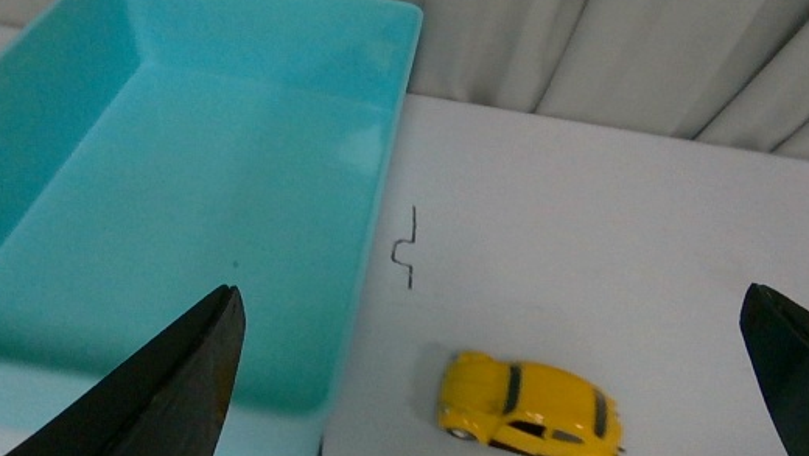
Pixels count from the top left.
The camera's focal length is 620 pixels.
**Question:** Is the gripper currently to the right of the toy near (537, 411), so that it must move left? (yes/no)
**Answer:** no

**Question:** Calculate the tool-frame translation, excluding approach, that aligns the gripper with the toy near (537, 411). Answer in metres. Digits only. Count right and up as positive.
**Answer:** (0.050, -0.212)

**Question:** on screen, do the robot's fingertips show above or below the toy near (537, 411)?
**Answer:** above

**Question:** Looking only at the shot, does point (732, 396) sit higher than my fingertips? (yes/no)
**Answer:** no

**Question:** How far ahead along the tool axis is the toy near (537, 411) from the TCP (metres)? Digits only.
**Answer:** 0.141

